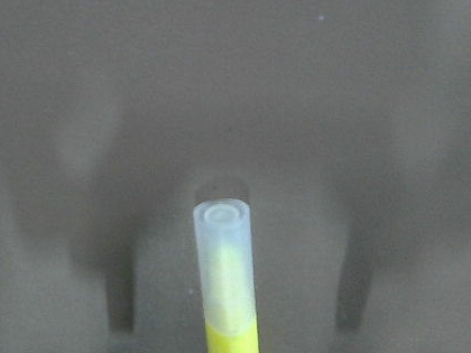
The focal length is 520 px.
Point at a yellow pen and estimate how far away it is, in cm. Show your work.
Position in the image: (222, 225)
Opposite edges: (202, 287), (253, 284)
Size in pixels = sqrt((253 - 202)**2 + (287 - 284)**2) = 51 px
Real size ~ 1.5 cm
Depth = focal length * real size / size in pixels = 520 * 1.5 / 51 = 15.3 cm
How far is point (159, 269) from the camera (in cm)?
16.0
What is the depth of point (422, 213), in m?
0.154
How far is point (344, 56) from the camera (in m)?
0.139
